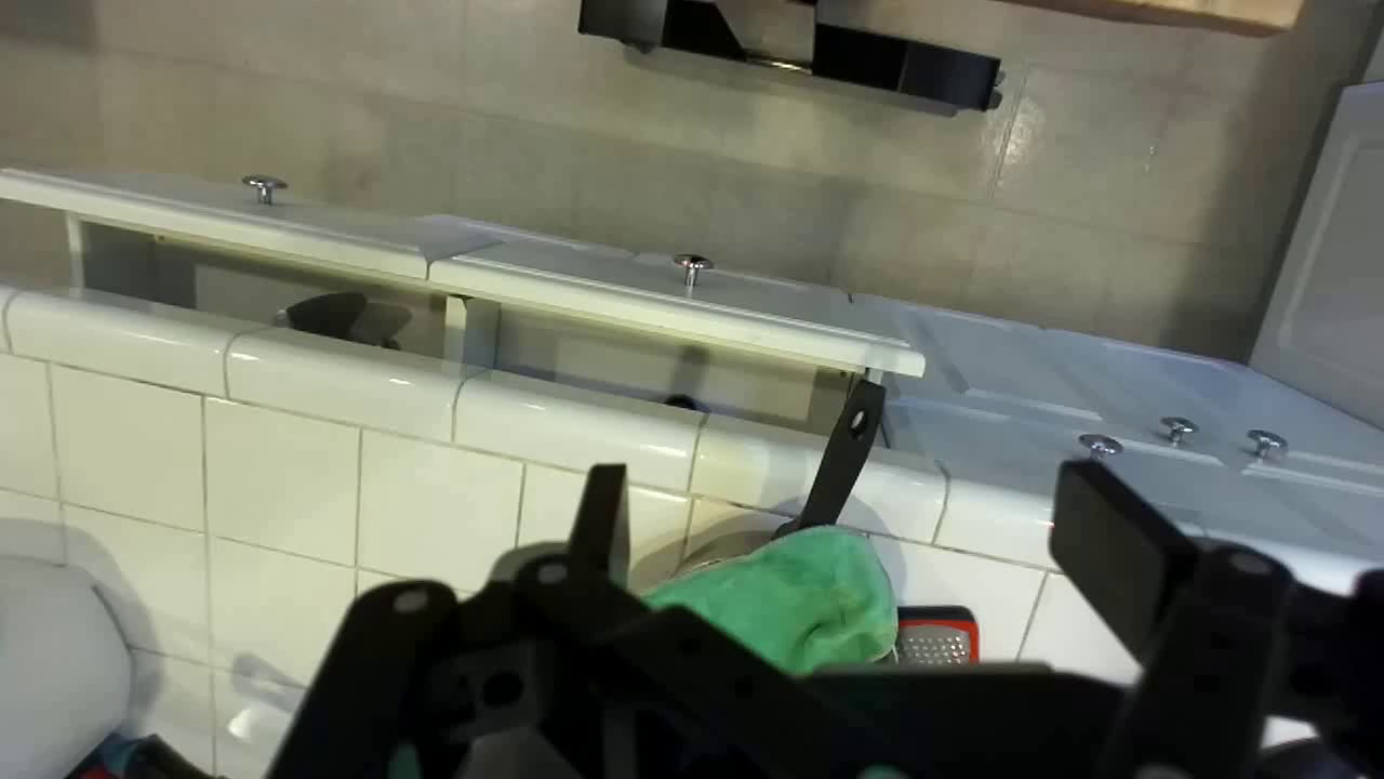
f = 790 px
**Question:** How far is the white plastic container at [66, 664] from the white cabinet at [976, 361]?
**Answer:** 85.4cm

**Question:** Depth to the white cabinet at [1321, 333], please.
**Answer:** 104.6cm

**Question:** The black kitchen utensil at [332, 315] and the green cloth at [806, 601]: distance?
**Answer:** 47.2cm

